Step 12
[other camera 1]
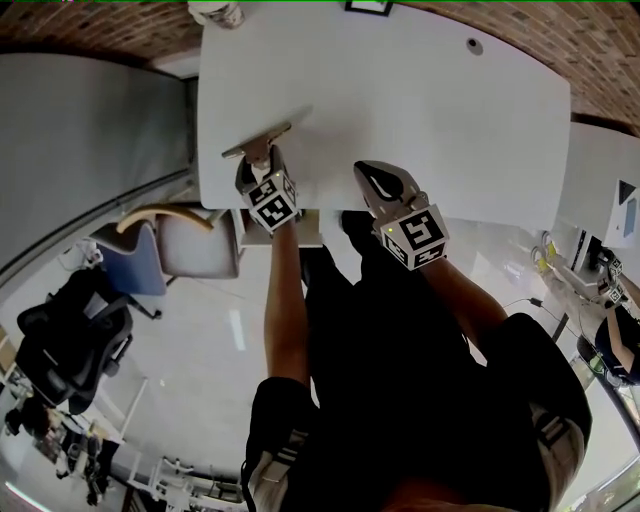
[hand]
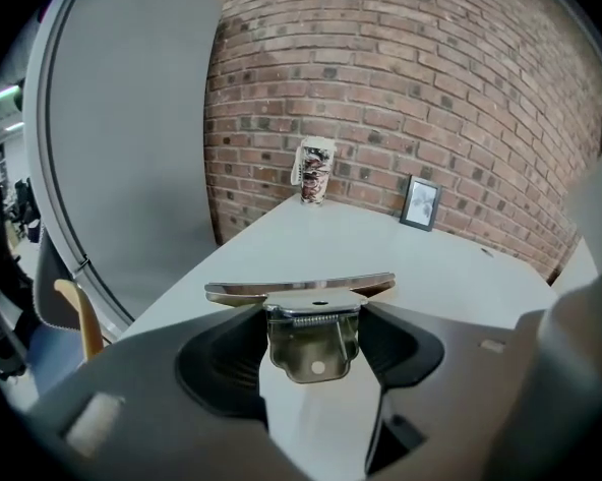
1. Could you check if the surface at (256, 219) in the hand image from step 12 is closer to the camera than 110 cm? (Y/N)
Y
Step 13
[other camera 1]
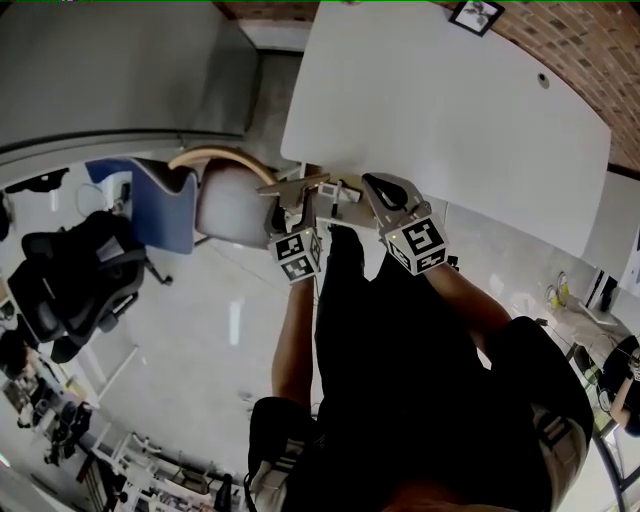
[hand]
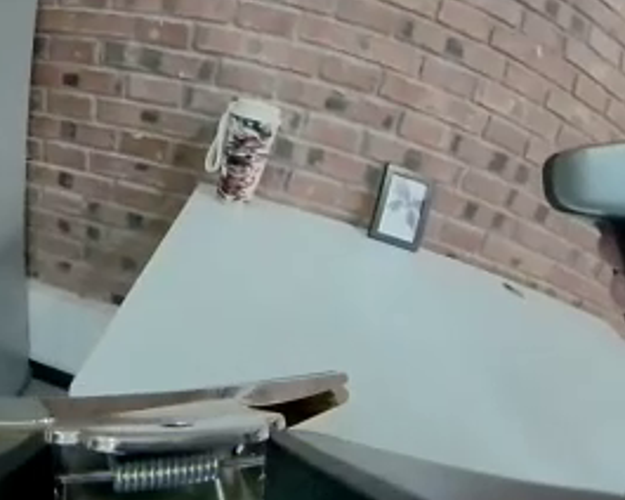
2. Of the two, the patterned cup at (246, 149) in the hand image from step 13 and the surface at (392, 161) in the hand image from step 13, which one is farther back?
surface at (392, 161) in the hand image from step 13
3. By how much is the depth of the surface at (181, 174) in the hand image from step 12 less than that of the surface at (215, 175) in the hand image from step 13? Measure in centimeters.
28.3
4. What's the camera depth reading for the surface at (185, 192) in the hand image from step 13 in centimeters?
72.7
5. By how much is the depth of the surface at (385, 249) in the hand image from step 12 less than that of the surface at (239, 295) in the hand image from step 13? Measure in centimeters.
10.2
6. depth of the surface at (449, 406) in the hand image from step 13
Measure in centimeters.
38.1
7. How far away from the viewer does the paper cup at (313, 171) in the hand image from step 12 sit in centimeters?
37.0
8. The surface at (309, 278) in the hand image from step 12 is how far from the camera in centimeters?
21.9
